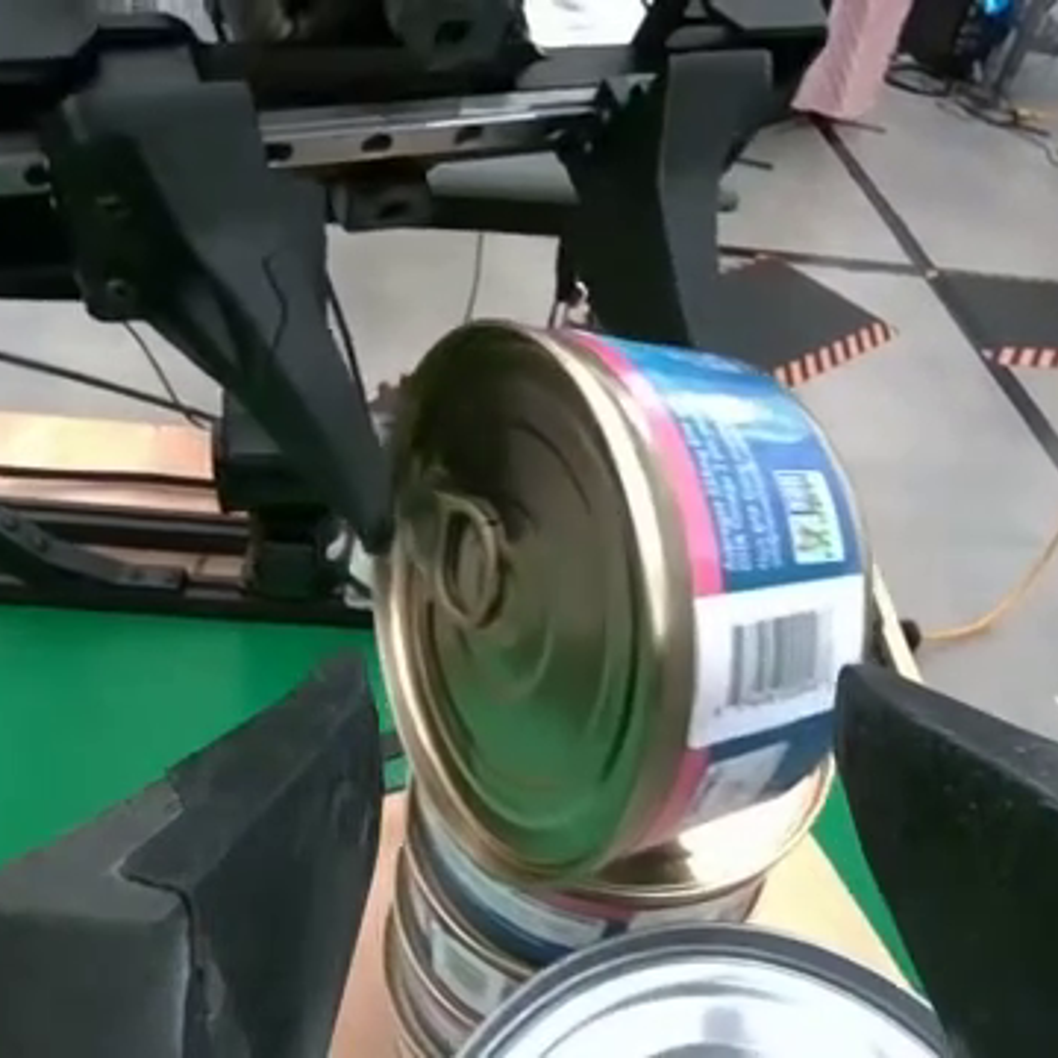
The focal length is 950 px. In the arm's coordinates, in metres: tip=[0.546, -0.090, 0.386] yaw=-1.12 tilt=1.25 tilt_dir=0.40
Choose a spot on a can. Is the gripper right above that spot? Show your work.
Can: pixel (621, 568)
Where the gripper would land: (585, 808)
Gap right in the image ≈ 0.000 m
Gap up in the image ≈ 0.017 m
Image right, in the arm's axes = (cos(yaw), sin(yaw)) = (cos(-1.12), sin(-1.12)) = (0.436, -0.900)
Image up, in the arm's axes = (-sin(yaw), cos(yaw)) = (0.900, 0.436)
Move = gap right · image right + gap up · image up = 0.000 · (0.436, -0.900) + 0.017 · (0.900, 0.436) = (0.015, 0.007) m
New position = tip + move = (0.546, -0.090) + (0.015, 0.007) = (0.561, -0.083) m
Length of the move = √(0.015² + 0.007²) = 0.017 m
Lined up (within 0.02 m)? 0.017 < 0.02, so yes
